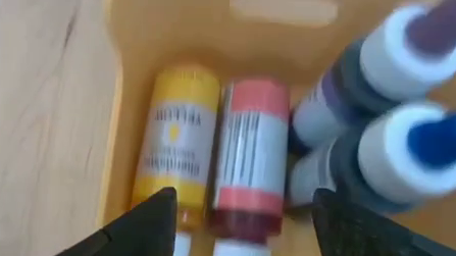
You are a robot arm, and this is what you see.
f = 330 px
From the viewpoint of the camera, is the red-tipped plastic bottle at 250,178 to the right or left of the yellow bottle at 180,130?
right
Gripper should back off from the yellow bottle at 180,130. Down or up in the image?
down
On the screen, to get to the yellow bottle at 180,130, which vertical direction does the red-tipped plastic bottle at 250,178 need to take?
up
